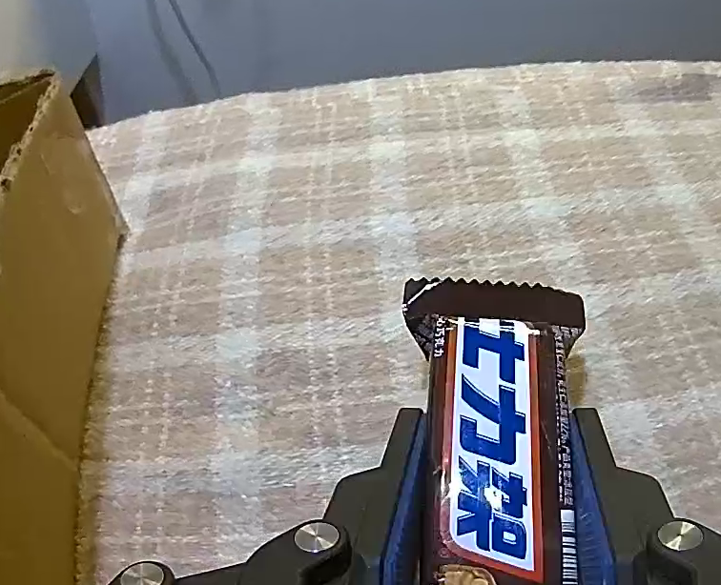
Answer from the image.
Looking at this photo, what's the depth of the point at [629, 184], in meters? 0.182
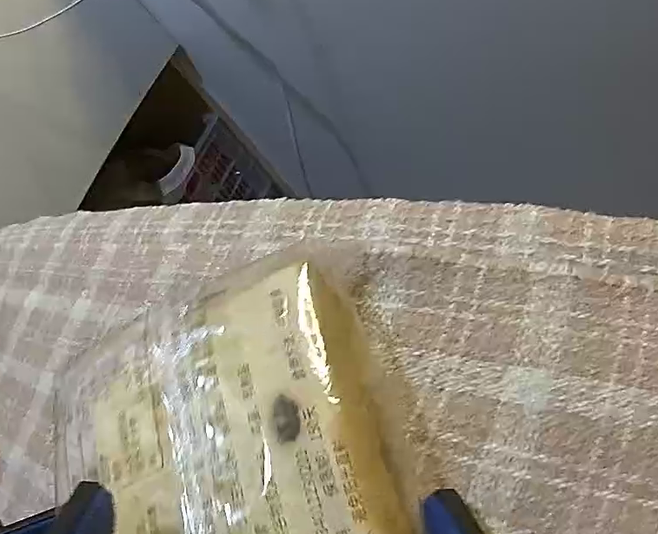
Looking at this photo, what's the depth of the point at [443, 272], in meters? 0.153
